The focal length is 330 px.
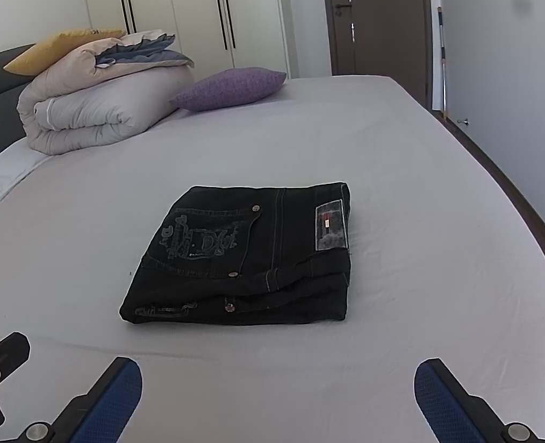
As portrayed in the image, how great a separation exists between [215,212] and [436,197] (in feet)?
1.096

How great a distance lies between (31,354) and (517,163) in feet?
6.924

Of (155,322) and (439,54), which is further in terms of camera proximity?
(439,54)

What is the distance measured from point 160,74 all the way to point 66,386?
121.1 centimetres

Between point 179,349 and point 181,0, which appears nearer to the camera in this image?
point 179,349

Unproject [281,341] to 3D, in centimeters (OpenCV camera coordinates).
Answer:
(0.9, 11.3, 30.3)

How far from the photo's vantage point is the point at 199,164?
71.8cm

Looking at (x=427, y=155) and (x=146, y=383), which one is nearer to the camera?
(x=146, y=383)

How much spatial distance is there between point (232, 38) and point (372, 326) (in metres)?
2.369

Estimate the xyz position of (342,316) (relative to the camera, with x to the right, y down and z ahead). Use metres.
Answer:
(0.068, 0.091, 0.310)

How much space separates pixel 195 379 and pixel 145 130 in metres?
1.046

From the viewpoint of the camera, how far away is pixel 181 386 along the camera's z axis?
0.898ft

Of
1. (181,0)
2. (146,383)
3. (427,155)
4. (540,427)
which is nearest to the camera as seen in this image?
(540,427)

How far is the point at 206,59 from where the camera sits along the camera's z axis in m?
2.278

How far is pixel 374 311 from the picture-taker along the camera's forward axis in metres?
0.316

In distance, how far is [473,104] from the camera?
6.361 ft

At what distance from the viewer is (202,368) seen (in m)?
0.289

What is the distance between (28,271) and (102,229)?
0.170 m

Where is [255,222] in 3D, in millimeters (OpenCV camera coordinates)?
(-23, 1, 445)

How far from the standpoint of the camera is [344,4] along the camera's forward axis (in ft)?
7.424

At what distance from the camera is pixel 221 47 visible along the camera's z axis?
2.203 metres

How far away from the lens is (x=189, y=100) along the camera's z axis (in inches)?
45.45

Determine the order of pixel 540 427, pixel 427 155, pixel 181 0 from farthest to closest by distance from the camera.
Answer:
pixel 181 0 → pixel 427 155 → pixel 540 427
